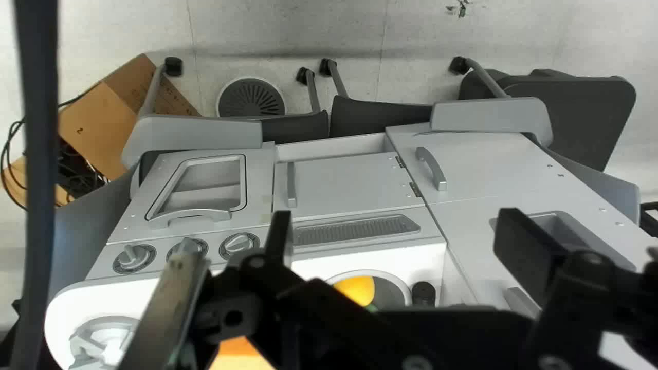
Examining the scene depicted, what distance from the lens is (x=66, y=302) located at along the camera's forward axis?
1.626 feet

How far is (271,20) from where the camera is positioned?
1.20 meters

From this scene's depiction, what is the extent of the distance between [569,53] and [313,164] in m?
1.17

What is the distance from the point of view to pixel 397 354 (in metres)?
0.07

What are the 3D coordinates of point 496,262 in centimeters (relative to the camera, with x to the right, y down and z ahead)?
(21.7, 9.9, 48.5)

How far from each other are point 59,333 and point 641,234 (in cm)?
80.6

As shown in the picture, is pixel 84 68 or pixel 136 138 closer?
pixel 136 138

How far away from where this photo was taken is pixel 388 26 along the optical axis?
1.24 meters

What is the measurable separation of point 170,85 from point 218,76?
0.505ft

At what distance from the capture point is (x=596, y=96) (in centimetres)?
109.6

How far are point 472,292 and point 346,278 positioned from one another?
0.16m

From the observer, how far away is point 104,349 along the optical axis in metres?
0.53

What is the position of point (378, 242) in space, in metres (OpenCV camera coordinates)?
(0.071, 0.080, 0.531)

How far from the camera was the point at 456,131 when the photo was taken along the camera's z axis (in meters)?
0.70

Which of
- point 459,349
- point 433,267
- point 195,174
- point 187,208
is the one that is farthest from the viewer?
point 195,174

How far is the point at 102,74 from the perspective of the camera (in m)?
1.24

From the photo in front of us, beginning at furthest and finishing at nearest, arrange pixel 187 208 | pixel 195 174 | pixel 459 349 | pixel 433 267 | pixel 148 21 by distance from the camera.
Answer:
pixel 148 21, pixel 195 174, pixel 187 208, pixel 433 267, pixel 459 349

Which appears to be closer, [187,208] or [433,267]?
[433,267]

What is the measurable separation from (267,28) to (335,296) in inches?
49.29

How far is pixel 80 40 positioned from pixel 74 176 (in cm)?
49.5

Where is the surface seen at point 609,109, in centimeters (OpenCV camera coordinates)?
(83.8, -22.7, 112.4)

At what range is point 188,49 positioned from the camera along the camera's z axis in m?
1.22
